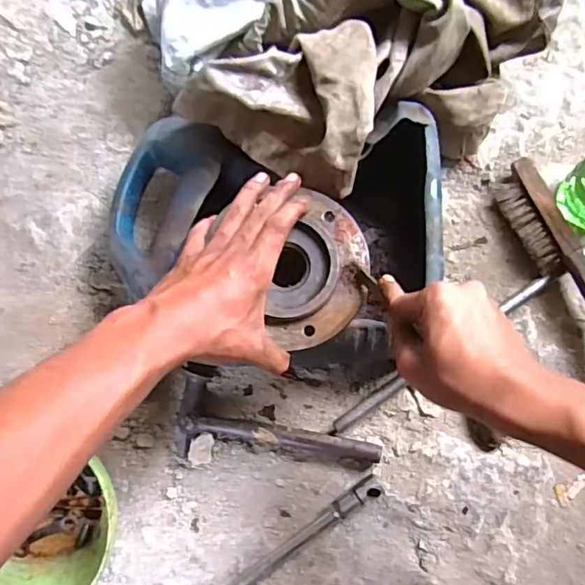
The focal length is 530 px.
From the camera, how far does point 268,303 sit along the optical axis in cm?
44.5

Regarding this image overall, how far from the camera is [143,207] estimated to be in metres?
0.592

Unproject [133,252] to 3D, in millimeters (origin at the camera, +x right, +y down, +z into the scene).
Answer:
(-140, -30, 520)

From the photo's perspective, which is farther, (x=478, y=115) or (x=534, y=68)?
(x=534, y=68)

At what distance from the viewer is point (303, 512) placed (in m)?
0.508

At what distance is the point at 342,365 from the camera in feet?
1.795

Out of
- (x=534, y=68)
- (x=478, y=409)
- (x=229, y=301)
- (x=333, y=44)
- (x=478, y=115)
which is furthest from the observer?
(x=534, y=68)

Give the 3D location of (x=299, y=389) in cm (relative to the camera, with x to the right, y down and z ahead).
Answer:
(0.8, 10.3, 54.8)

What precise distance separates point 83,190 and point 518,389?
0.476 m

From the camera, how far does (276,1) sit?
50.8 centimetres

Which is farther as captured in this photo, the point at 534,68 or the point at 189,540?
the point at 534,68

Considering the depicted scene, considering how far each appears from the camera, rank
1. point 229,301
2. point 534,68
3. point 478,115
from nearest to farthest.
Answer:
point 229,301
point 478,115
point 534,68

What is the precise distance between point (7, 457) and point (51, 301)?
0.338 m

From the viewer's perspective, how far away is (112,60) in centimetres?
62.2

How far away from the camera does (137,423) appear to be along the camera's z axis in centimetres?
55.2

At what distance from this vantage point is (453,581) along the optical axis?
47.9 centimetres

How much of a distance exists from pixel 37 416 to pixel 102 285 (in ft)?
1.010

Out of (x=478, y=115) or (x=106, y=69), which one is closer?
(x=478, y=115)

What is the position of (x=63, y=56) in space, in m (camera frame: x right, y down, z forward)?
(-0.222, -0.224, 0.622)

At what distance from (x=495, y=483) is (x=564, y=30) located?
50.0cm

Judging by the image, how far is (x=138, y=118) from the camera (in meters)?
0.617

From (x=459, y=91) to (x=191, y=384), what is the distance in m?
0.374

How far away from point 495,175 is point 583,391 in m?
0.347
